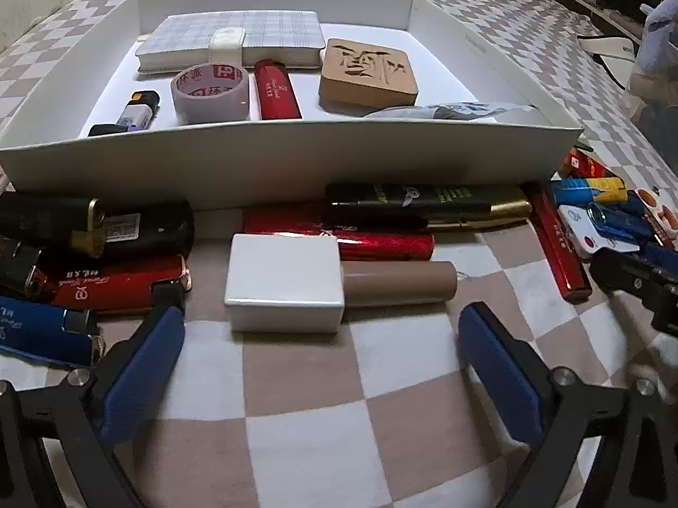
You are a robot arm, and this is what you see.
Input: Teleop here, how wide is the small white box seen at (x=283, y=283) so I can set the jaws?
Output: 3.8 cm
Input: How far off is the white cardboard container seen at (x=226, y=165) from the small white box seen at (x=283, y=283)?
Output: 5.2 cm
Input: Quick one: depth of the white cardboard container seen at (x=226, y=165)?
Output: 12.6 cm
